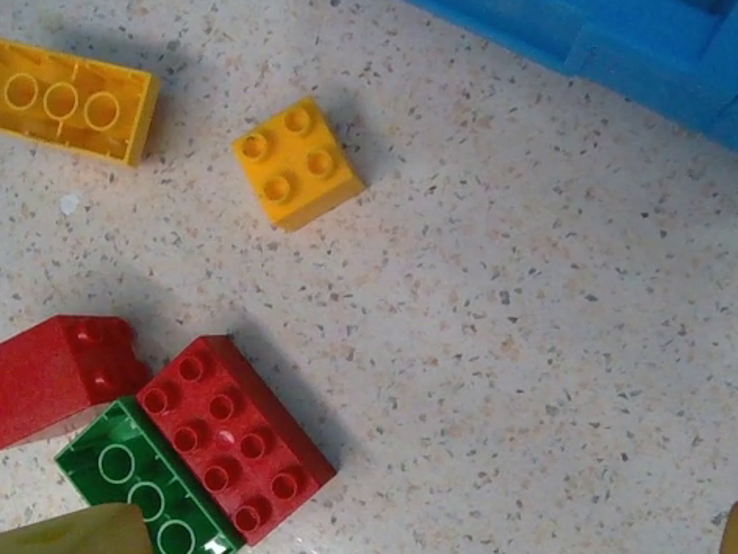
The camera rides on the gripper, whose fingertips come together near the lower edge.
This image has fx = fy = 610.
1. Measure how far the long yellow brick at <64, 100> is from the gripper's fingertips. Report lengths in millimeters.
204 mm
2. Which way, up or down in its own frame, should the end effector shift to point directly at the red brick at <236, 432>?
down
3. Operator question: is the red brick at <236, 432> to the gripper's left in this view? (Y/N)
Y
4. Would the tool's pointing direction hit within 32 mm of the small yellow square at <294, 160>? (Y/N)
N
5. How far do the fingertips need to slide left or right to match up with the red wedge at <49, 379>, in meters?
0.12 m left
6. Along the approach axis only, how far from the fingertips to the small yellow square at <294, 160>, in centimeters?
13 cm
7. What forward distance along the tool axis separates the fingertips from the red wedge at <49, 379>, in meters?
0.10 m
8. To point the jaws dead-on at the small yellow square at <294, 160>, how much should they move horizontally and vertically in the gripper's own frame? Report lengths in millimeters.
44 mm left / 27 mm up
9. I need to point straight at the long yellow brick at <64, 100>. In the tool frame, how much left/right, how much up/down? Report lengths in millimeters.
128 mm left / 43 mm up
